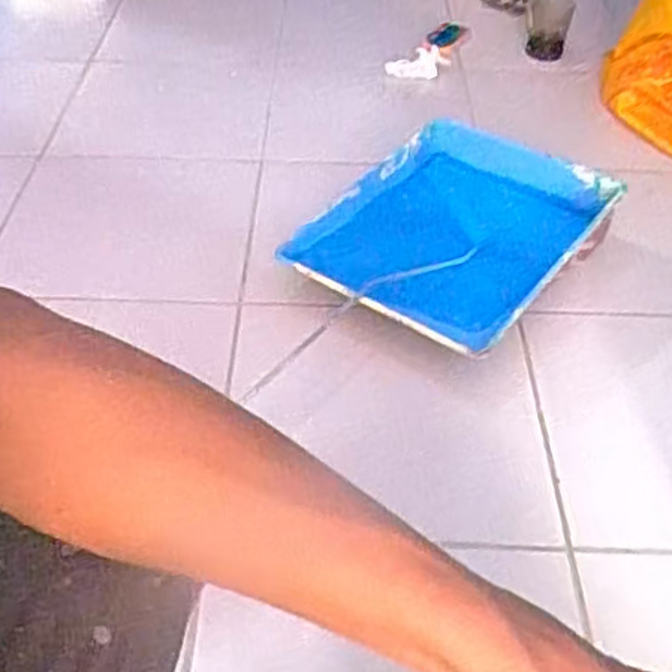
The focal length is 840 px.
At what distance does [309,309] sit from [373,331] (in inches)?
4.17

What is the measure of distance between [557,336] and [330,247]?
265 mm

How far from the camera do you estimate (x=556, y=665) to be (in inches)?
11.36

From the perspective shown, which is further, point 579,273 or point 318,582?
point 579,273

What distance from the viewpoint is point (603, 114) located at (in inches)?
46.01

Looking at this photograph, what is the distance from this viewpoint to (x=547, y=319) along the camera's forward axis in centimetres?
91.4

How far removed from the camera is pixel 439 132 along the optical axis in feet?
3.31

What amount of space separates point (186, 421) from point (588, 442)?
705 mm

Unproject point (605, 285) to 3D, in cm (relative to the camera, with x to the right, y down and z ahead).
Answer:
(31.1, -5.9, 98.0)

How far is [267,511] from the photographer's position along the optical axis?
0.29 meters

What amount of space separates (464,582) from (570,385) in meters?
0.65

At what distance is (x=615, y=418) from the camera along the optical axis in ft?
2.98

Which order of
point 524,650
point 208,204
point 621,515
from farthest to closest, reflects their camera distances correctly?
point 208,204 → point 621,515 → point 524,650

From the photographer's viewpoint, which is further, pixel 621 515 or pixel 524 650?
pixel 621 515

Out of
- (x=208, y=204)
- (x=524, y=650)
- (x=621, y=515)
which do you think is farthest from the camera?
(x=208, y=204)

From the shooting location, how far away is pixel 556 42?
51.14 inches

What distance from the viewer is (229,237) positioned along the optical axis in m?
1.34

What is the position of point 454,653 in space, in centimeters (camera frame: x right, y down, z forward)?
(4.1, 10.9, 29.1)

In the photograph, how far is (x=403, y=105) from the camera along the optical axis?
4.260ft

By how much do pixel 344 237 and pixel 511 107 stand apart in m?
0.46

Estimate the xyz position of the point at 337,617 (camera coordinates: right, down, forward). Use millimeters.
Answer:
(0, 99, 298)

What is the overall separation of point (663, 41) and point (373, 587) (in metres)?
1.09
